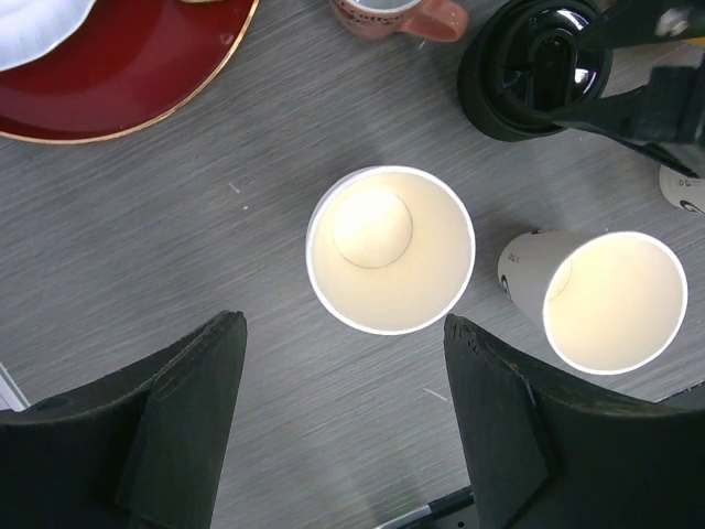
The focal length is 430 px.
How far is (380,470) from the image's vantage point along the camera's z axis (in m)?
0.394

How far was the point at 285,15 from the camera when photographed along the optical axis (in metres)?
0.314

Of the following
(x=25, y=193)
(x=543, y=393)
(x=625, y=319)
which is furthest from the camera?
(x=25, y=193)

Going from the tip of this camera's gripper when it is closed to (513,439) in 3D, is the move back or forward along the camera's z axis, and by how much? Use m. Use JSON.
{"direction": "back", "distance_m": 0.062}

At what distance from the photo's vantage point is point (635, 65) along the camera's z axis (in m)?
0.332

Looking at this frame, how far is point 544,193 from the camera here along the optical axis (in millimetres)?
349

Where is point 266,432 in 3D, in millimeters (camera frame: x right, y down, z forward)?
(-77, 147, 381)

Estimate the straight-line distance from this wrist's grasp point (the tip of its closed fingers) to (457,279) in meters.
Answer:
0.105

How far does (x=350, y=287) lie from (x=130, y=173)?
0.198m

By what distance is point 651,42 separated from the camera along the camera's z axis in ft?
0.687

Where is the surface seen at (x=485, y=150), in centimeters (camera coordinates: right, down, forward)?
(10.4, -9.2, 34.0)

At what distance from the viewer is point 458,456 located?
15.55 inches

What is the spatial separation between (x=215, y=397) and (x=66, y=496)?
0.186ft

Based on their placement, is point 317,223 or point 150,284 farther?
point 150,284

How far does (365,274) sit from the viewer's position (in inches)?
12.75

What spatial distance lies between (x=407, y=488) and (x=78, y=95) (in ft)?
1.396

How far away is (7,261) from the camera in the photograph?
1.119ft

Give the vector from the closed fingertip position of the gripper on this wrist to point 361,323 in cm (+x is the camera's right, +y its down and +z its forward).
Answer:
(0.8, 1.2, 8.2)

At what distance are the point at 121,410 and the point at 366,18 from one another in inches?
9.75

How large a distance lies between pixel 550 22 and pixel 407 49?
10.3 centimetres

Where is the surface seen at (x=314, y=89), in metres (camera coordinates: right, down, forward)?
(-0.029, -0.134, 0.325)

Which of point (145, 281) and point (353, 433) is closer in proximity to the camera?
point (145, 281)

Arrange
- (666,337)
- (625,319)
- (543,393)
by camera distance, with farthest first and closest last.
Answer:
(625,319)
(666,337)
(543,393)

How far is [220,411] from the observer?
119 mm

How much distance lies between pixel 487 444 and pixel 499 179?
28.1cm

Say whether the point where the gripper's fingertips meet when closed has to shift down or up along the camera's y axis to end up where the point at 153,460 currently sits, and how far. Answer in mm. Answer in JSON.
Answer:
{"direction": "down", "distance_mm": 17}

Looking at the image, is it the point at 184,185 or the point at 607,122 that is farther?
the point at 184,185
